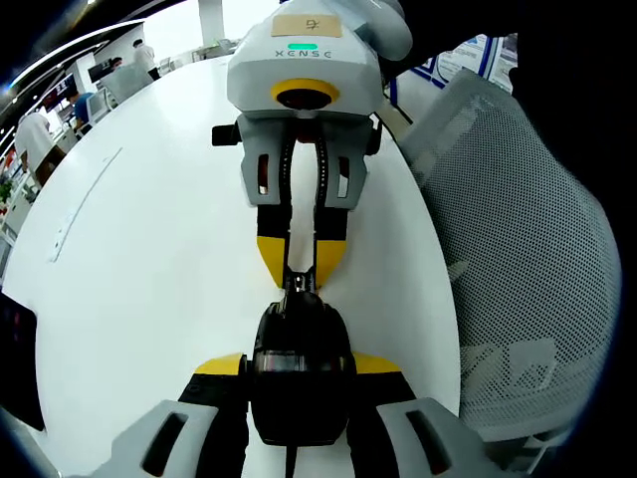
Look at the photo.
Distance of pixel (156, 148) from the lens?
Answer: 29.0 cm
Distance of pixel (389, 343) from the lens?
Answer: 15.9 cm
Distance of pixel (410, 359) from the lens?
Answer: 15.2 cm
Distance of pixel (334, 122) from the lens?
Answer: 11.5 cm
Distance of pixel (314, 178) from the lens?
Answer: 24.7 cm
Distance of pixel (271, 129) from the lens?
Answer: 12.1 cm
